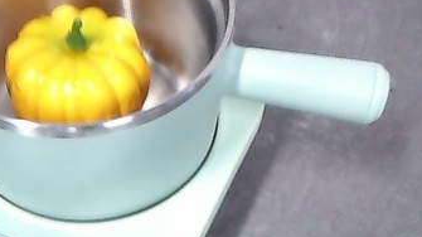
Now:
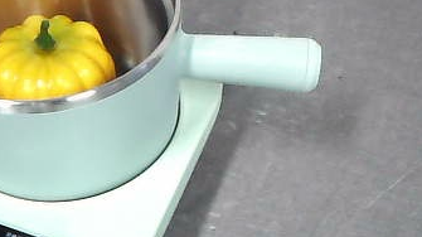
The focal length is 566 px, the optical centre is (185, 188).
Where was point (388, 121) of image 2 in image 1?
out of view
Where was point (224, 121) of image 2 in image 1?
[262, 133]
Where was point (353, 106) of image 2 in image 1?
[404, 125]
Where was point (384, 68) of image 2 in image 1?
out of view
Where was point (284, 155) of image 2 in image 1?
[325, 176]
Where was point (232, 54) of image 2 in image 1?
[288, 77]
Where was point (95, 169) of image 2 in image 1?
[123, 193]
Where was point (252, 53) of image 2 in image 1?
[311, 77]
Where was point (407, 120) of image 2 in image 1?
out of view
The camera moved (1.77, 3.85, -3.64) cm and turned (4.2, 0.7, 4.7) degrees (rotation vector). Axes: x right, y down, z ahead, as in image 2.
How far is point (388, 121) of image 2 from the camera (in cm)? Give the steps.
In image 1: out of view, so can't triangulate
Depth ≈ 45.9 cm
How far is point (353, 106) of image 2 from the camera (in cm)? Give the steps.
In image 1: (404, 125)
Lens distortion: small
Without the rotation = (404, 125) rotated by (-4.2, -0.7, -4.7) degrees = (391, 150)
Shift in y = 150 - 106 = 44 px
Pixels from centre = 150 - 188 = -38 px
Depth = (focal length · move down - pixels from centre · move ahead) / shift = (566 · 3.85 - (-38) · (-3.64)) / 44 = (2179.1 - 138.32) / 44 = 2040.78 / 44 = 46.4 cm
